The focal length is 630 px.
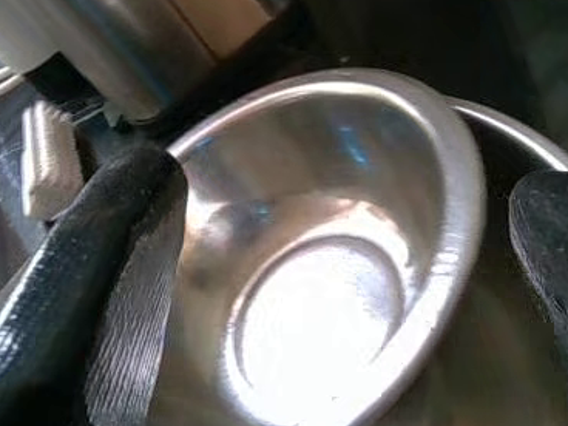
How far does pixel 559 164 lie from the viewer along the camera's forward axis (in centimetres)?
13.3

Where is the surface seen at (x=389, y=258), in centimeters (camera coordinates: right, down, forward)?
(3.1, 1.3, 18.1)

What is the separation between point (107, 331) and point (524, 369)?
117mm

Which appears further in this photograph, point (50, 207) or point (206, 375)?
point (50, 207)

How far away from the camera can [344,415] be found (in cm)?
11.1

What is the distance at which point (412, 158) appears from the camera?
15.6 cm

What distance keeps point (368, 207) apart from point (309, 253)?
2.5 centimetres

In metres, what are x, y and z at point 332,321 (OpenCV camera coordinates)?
(0.014, 0.031, 0.182)

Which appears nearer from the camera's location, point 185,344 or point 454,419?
point 454,419

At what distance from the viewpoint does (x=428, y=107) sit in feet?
0.476

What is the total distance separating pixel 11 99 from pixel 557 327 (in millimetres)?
449

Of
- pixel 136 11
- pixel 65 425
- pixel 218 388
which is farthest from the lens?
pixel 136 11

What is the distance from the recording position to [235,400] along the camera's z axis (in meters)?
0.179

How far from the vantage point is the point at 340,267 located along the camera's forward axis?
189 millimetres

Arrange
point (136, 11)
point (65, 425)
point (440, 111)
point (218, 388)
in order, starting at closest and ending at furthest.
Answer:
point (65, 425)
point (440, 111)
point (218, 388)
point (136, 11)

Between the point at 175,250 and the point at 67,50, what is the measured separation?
0.221 meters

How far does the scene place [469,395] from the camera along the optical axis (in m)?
0.152

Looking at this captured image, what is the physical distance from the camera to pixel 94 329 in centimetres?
6.1

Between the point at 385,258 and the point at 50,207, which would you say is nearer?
the point at 385,258

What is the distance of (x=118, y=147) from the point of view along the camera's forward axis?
330mm

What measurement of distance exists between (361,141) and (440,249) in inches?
2.27

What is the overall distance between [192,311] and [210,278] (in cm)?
1.2

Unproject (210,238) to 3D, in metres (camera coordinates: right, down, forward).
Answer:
(-0.024, 0.008, 0.198)
